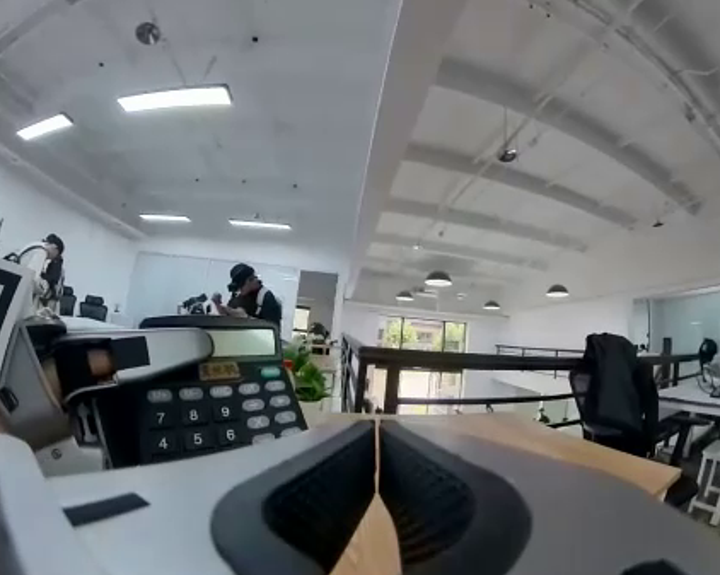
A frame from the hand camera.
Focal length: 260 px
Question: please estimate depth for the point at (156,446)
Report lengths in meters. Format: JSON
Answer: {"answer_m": 0.13}

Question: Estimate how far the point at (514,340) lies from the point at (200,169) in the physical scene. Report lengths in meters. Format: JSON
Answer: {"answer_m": 9.27}

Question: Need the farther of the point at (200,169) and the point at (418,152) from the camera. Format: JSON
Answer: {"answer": "point at (200,169)"}

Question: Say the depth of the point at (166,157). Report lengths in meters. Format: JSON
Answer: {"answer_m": 4.07}

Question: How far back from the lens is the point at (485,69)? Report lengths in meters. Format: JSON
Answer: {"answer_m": 2.05}

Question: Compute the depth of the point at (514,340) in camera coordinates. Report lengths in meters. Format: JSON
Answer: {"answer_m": 7.16}

